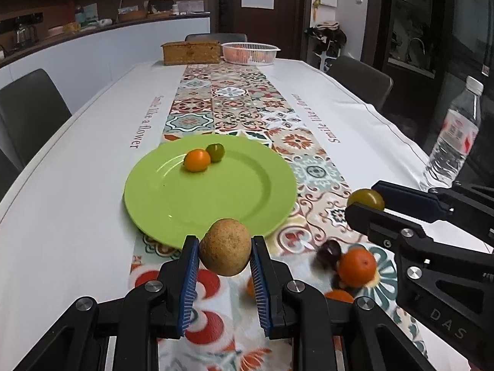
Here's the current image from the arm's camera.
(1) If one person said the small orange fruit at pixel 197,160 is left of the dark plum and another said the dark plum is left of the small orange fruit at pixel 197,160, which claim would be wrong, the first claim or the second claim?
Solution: the second claim
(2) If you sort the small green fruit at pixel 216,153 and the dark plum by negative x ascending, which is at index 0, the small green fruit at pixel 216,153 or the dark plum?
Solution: the dark plum
